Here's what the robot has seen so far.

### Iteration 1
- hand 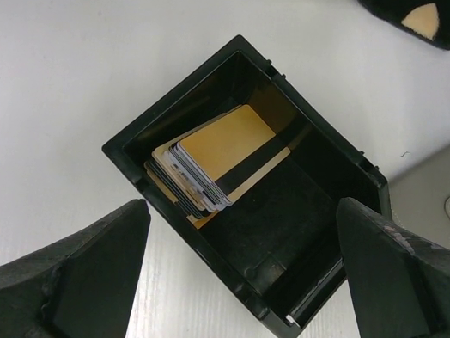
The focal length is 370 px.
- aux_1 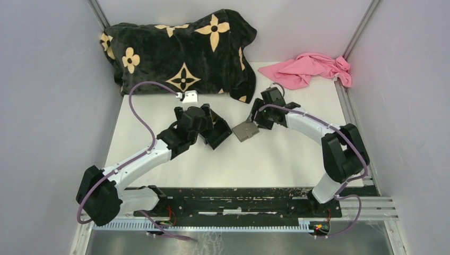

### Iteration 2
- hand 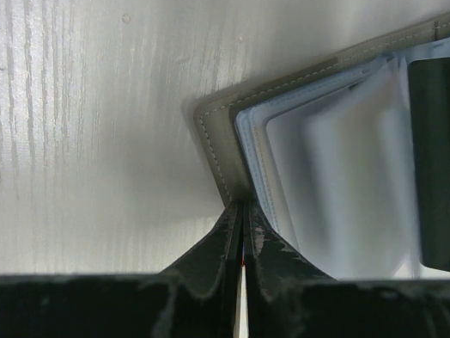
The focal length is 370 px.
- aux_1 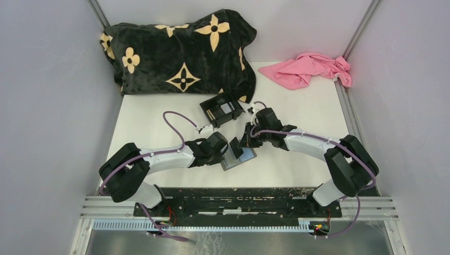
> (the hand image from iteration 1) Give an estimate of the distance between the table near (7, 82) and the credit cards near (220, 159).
197 millimeters.
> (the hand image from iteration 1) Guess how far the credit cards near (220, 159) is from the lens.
256 millimeters.
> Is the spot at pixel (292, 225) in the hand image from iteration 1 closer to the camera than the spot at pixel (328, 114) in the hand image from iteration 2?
No.
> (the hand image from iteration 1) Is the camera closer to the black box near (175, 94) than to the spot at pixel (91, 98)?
Yes.
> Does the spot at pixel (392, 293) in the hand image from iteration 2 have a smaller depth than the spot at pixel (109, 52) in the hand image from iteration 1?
Yes.
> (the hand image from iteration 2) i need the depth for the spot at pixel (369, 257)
161 millimeters.
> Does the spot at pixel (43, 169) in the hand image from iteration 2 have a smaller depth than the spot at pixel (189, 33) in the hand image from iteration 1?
Yes.
